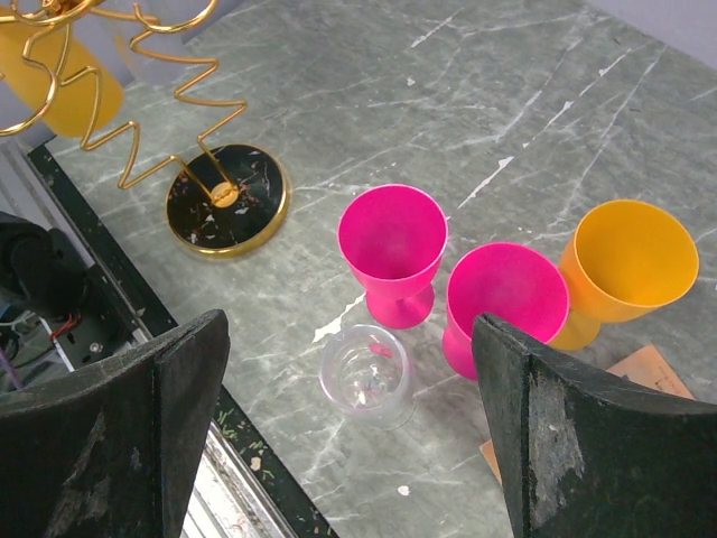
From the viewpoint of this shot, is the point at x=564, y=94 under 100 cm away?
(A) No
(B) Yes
B
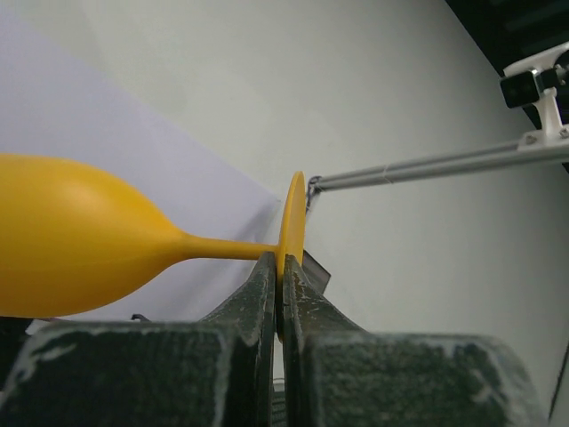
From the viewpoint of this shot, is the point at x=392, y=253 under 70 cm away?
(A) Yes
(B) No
B
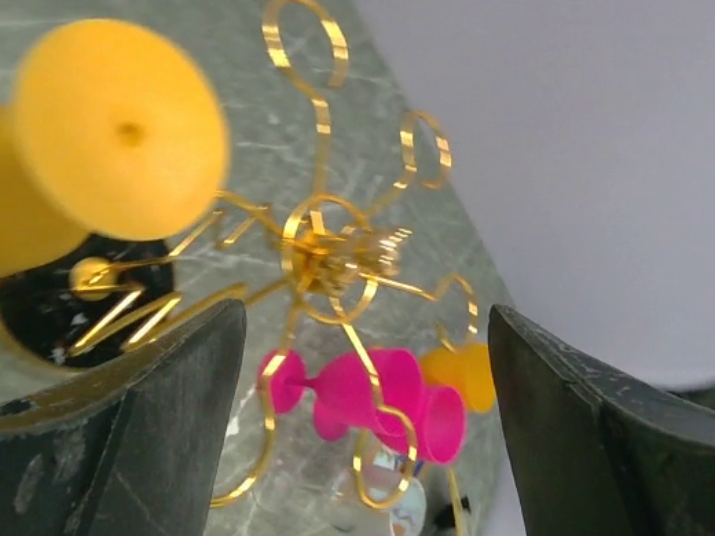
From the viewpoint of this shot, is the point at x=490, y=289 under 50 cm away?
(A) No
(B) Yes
A
